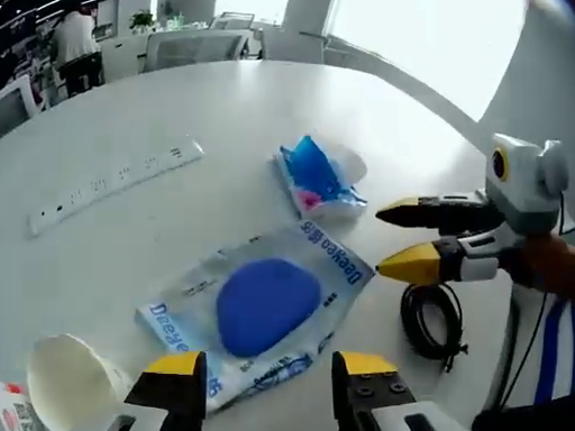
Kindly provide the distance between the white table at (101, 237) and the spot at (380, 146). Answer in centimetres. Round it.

About 50 cm.

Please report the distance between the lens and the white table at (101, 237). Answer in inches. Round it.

About 9 in.

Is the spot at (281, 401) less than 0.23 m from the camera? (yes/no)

Yes.

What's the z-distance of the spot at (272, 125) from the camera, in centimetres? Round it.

That's 42 cm.

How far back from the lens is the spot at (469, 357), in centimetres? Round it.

Depth: 20 cm.

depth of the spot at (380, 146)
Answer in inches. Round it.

18 in from the camera.

